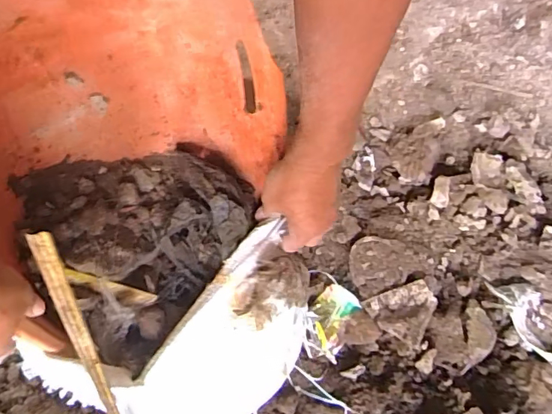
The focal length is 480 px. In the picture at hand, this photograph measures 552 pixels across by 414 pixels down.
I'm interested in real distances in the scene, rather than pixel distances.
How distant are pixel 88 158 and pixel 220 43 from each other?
0.668 feet

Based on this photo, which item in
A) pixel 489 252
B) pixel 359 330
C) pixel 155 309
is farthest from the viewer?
pixel 489 252

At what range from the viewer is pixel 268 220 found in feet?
1.757

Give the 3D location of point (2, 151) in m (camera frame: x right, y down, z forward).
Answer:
(-0.291, -0.059, 0.477)

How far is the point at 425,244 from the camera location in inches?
29.48

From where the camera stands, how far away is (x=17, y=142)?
489 mm

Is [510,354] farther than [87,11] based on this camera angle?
Yes

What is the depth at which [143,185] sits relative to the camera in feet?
1.847

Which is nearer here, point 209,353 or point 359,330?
point 209,353

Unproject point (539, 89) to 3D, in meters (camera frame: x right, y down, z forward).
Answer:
(0.464, -0.211, 0.915)

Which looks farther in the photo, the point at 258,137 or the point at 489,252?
the point at 489,252

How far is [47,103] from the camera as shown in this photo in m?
0.503

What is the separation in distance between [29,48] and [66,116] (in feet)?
0.270

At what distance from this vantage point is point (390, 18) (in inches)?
13.38

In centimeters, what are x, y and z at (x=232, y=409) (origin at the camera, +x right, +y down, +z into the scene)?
(-5.4, 23.7, 57.9)

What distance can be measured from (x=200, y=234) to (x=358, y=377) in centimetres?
30.1

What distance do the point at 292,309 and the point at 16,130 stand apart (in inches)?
14.18

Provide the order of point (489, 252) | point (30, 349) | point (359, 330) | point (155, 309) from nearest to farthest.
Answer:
point (30, 349) < point (155, 309) < point (359, 330) < point (489, 252)

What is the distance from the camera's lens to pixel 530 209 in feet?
2.559

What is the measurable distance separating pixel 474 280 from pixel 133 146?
1.722 feet

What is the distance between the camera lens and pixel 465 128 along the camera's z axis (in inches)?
33.49

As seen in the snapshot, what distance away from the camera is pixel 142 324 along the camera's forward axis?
51.6 cm

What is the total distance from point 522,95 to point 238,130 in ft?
1.988
